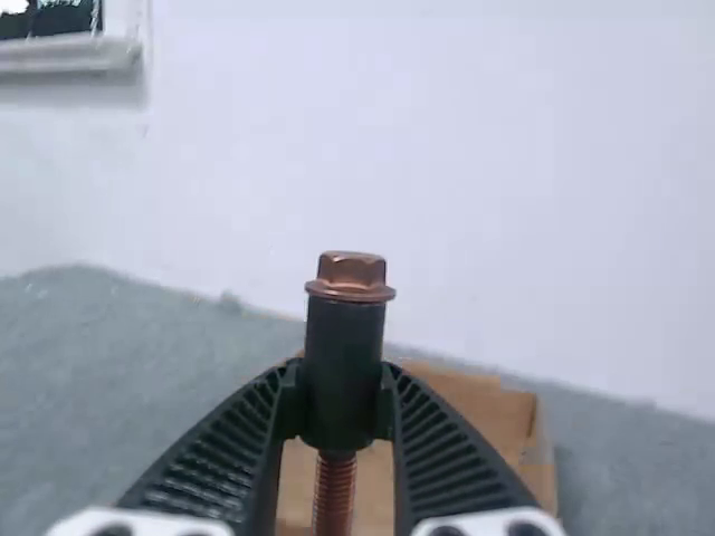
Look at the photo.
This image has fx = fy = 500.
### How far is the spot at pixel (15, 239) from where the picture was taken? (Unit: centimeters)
about 67.1cm

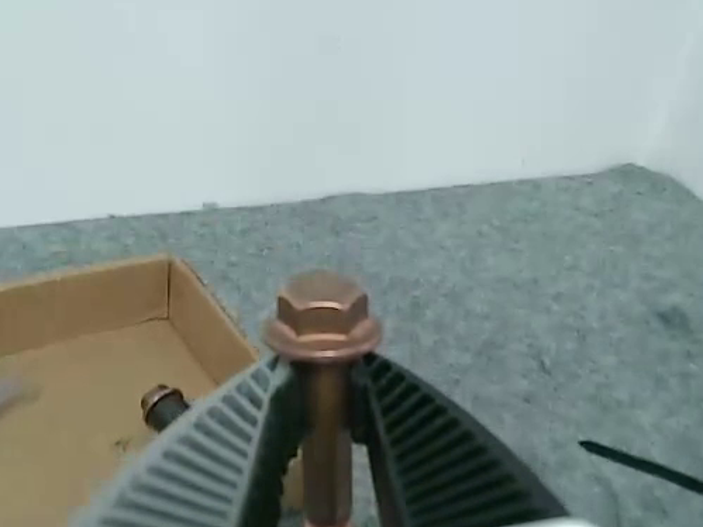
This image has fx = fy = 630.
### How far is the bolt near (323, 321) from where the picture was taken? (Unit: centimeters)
about 10.8cm

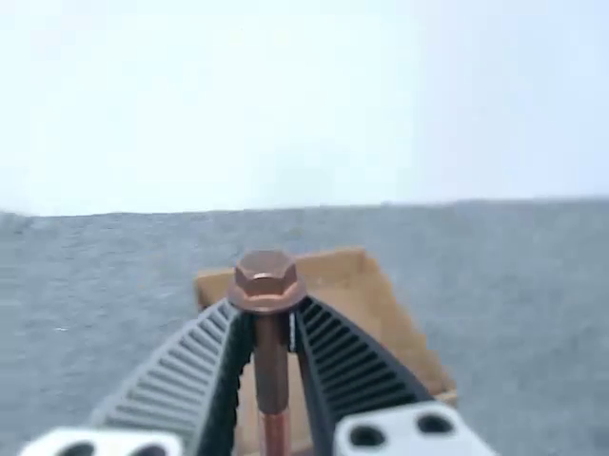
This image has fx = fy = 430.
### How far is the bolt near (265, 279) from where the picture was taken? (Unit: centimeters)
about 10.4cm

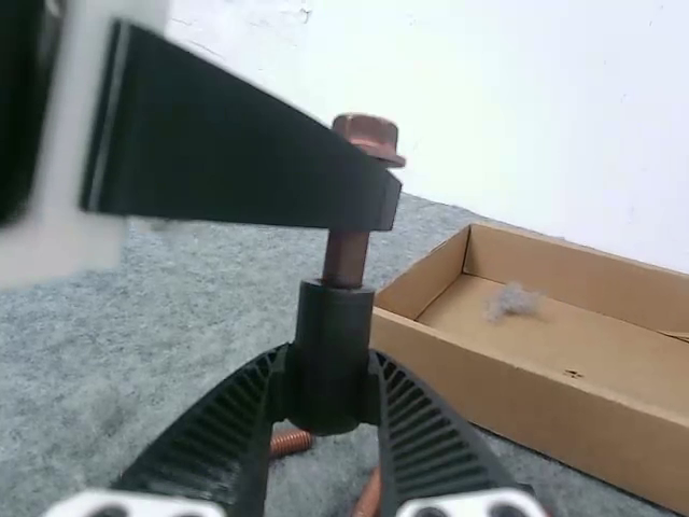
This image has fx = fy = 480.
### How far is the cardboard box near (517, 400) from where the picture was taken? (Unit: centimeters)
about 20.0cm

